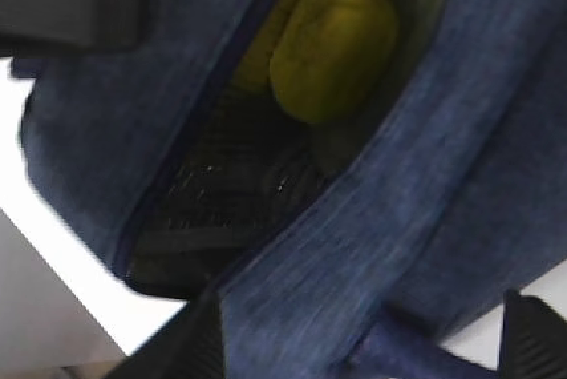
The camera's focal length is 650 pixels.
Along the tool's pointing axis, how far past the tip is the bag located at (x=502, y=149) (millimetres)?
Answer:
61 millimetres
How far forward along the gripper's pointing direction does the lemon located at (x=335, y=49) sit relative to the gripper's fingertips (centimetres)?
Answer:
17.9 centimetres
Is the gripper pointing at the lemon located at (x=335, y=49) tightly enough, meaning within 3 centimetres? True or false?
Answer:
true
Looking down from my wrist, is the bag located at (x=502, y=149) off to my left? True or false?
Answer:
false
